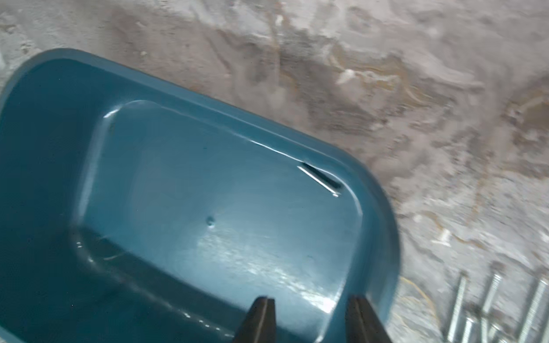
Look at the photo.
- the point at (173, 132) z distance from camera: 9.3 in
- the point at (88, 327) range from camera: 8.5 in
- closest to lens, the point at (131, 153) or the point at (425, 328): The point at (425, 328)
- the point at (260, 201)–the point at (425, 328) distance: 5.4 in
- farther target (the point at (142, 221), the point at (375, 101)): The point at (142, 221)
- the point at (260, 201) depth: 8.6 in
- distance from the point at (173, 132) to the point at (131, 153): 1.5 in
